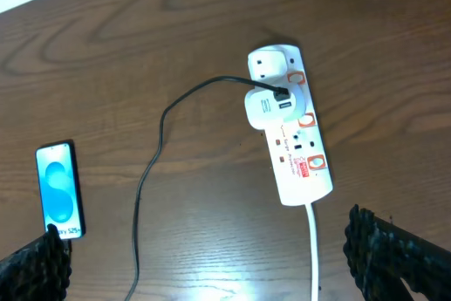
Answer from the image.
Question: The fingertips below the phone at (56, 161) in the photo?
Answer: yes

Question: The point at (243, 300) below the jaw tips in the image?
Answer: yes

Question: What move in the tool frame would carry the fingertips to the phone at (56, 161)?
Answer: left by 0.238 m, then down by 0.155 m, then forward by 0.344 m

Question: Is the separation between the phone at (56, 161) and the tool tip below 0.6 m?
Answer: yes

